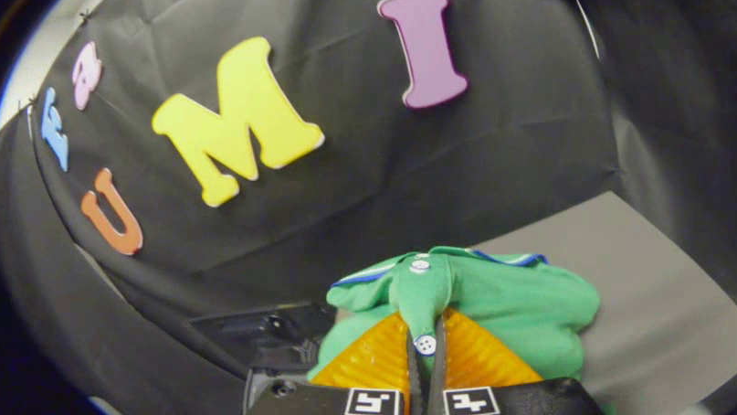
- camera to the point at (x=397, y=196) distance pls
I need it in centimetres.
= 66
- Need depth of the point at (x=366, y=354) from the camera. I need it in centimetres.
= 10
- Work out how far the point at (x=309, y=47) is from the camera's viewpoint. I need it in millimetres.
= 480
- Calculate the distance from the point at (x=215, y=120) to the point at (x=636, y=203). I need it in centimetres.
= 100
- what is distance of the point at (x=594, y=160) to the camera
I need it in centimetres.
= 53
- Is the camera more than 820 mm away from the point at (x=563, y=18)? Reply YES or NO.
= NO
